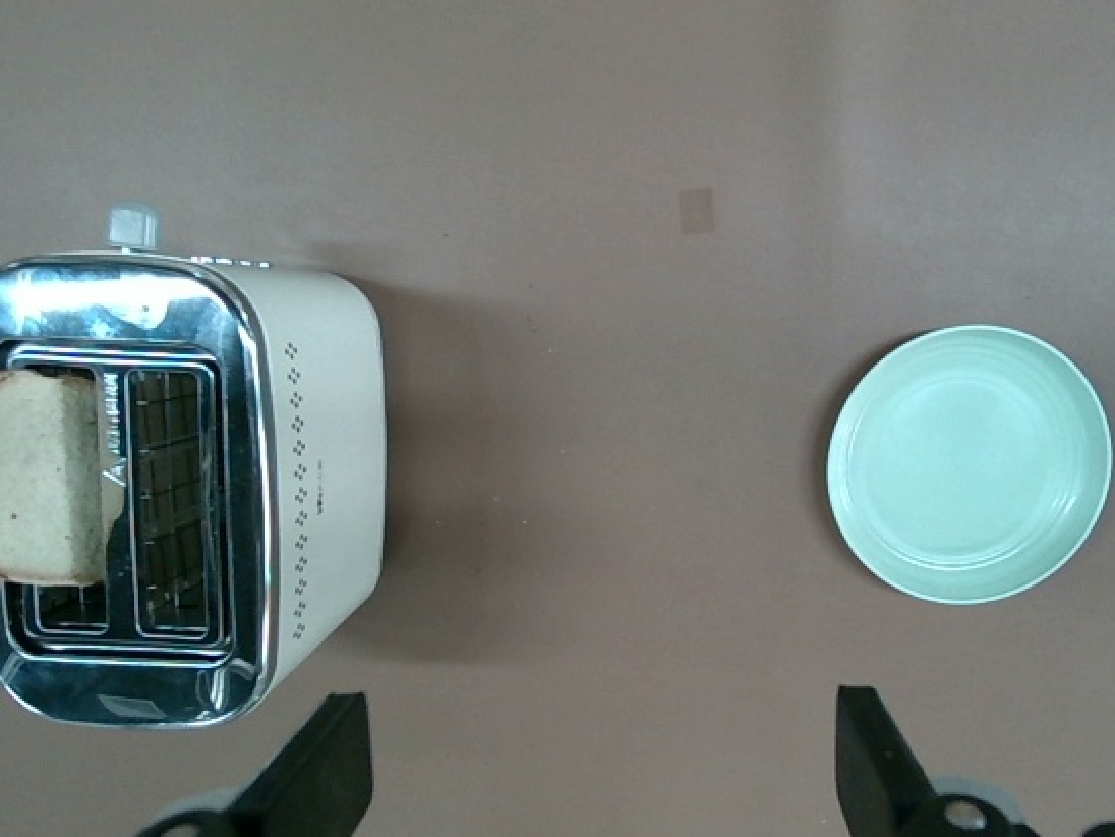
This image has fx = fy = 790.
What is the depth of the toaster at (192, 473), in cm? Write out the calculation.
Physical size ≈ 24.4 cm
Edges: (192, 259), (192, 726)
Size in the image = 726 - 259 = 467 px
Depth = focal length * physical size / size in the image = 790 * 24.4 / 467 = 41.3 cm
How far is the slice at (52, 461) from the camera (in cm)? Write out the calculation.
Physical size ≈ 10.3 cm
Edges: (52, 377), (52, 583)
Size in the image = 583 - 377 = 206 px
Depth = focal length * physical size / size in the image = 790 * 10.3 / 206 = 39.5 cm
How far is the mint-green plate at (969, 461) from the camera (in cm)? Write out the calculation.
Physical size ≈ 19.8 cm
Edges: (829, 465), (1109, 465)
Size in the image = 1109 - 829 = 280 px
Depth = focal length * physical size / size in the image = 790 * 19.8 / 280 = 55.9 cm
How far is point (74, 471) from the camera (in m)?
0.390
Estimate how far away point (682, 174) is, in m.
0.548
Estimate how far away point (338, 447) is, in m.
0.474
